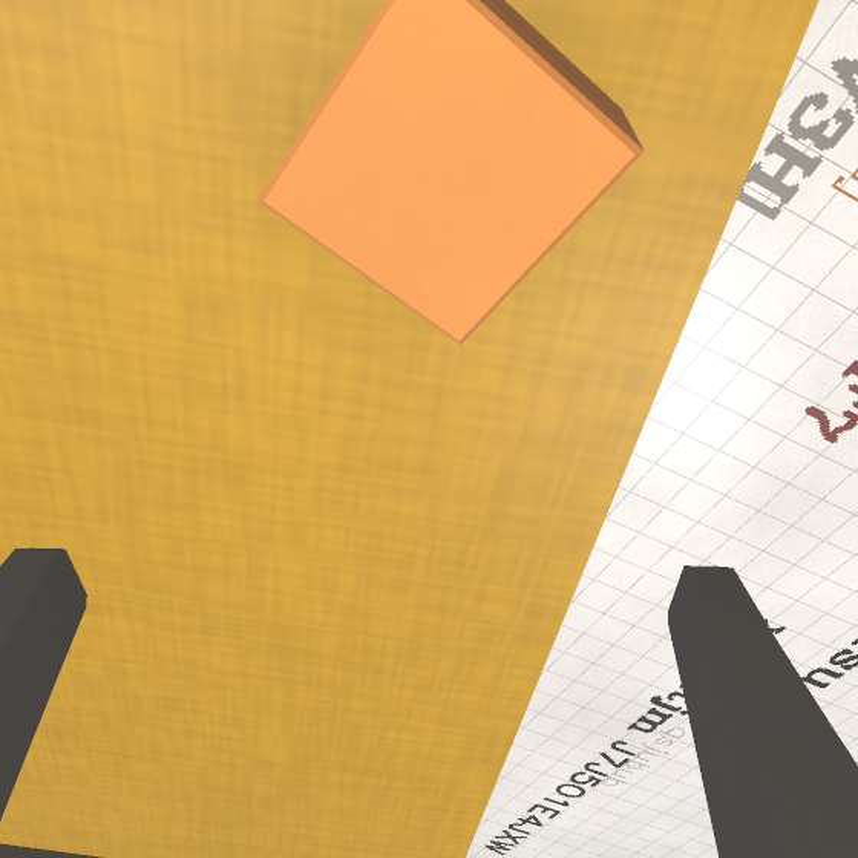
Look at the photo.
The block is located 66 mm from the end effector's fingertips.
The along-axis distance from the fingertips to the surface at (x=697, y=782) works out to 53 mm.
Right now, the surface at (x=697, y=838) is 251 mm from the gripper tips.
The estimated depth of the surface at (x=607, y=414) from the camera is 173 mm.
